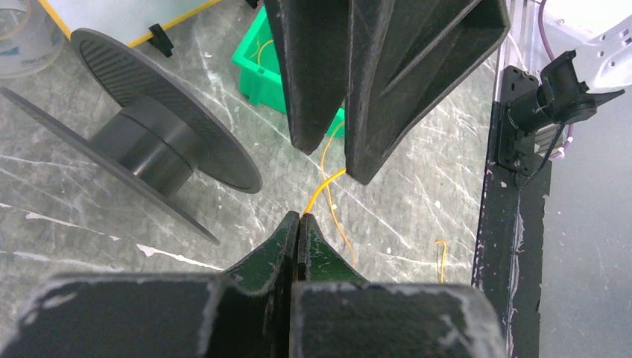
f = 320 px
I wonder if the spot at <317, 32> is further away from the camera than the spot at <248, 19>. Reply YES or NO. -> NO
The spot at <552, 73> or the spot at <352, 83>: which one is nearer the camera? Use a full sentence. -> Depth-wise, of the spot at <552, 73> and the spot at <352, 83>, the nearer is the spot at <352, 83>.
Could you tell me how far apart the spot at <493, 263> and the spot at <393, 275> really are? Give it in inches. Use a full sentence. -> Between the spot at <493, 263> and the spot at <393, 275>, the distance is 6.4 inches.
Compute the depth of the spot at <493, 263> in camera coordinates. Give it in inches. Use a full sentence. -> In camera coordinates, the spot at <493, 263> has a depth of 18.5 inches.
